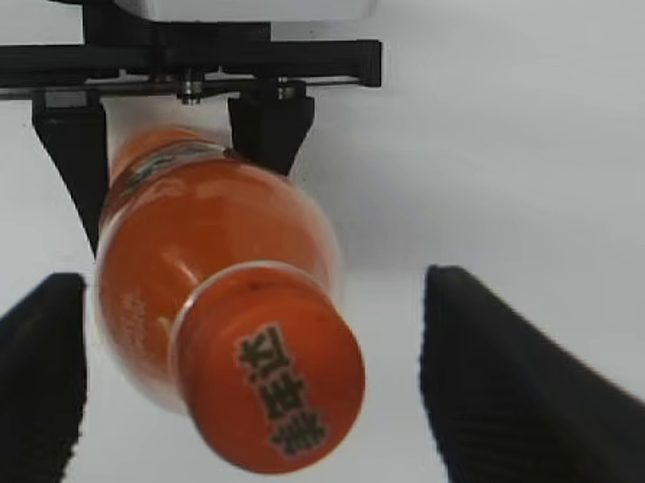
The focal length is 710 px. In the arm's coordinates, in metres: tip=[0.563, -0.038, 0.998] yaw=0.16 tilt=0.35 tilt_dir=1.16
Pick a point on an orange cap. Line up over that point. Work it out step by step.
Orange cap: pixel (271, 383)
Where the gripper would land: (260, 326)
Error right in the image: about -0.001 m
Error up in the image: about -0.005 m
Image right, in the arm's axes = (cos(yaw), sin(yaw)) = (cos(0.16), sin(0.16)) = (0.987, 0.159)
Image up, in the arm's axes = (-sin(yaw), cos(yaw)) = (-0.159, 0.987)
Move = error right * image right + error up * image up = -0.001 * (0.987, 0.159) + (-0.005) * (-0.159, 0.987) = (0.000, -0.005) m
Target = tip + move = (0.563, -0.038) + (0.000, -0.005) = (0.563, -0.043) m
Distance to move = sqrt(0.000^2 + (-0.005)^2) = 0.005 m
Lined up before moving (within 0.02 m)? 0.005 < 0.02, so yes
